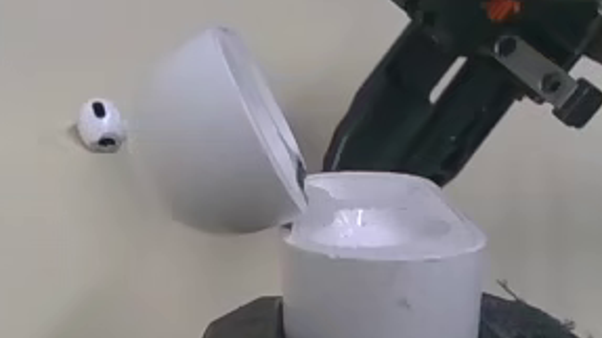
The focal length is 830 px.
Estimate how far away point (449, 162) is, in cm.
26.1
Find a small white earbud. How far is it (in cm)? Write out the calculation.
Pixel: (103, 133)
Opposite edges: (101, 99), (101, 152)
Size in pixels = 152 - 99 = 53 px
True size ≈ 1.8 cm
Depth = focal length * true size / size in pixels = 830 * 1.8 / 53 = 28.2 cm
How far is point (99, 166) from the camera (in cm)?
26.3
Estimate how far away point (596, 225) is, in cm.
37.4
